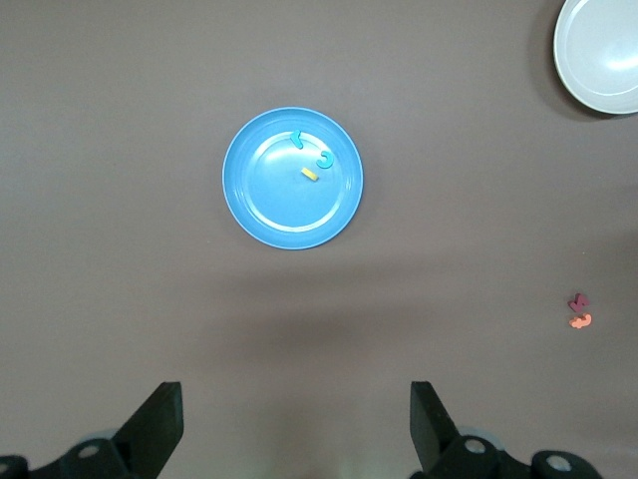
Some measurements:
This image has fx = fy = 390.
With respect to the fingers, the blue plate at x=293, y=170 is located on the left.
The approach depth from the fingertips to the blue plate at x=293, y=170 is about 41 cm.
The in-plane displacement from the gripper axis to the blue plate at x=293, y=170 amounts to 3 cm left and 13 cm up.
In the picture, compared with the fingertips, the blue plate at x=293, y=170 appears higher.
